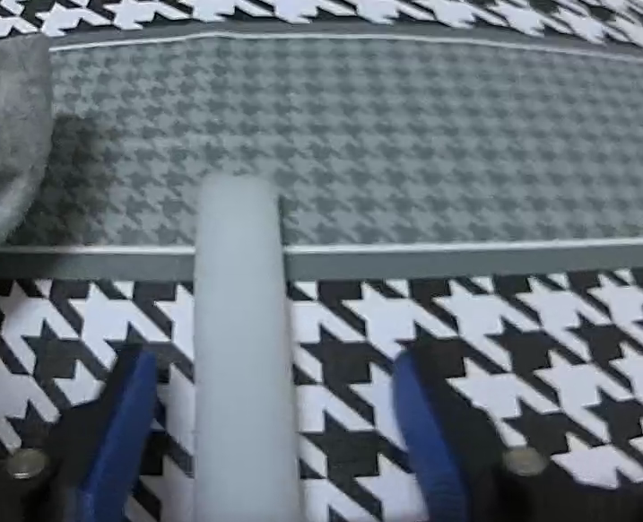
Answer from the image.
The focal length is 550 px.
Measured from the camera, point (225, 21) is 21 cm away.
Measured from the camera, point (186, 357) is 13 cm away.
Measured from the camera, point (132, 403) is 10 cm away.
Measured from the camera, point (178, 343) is 13 cm away.
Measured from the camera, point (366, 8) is 22 cm away.
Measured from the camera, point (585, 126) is 19 cm away.
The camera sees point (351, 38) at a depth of 21 cm.
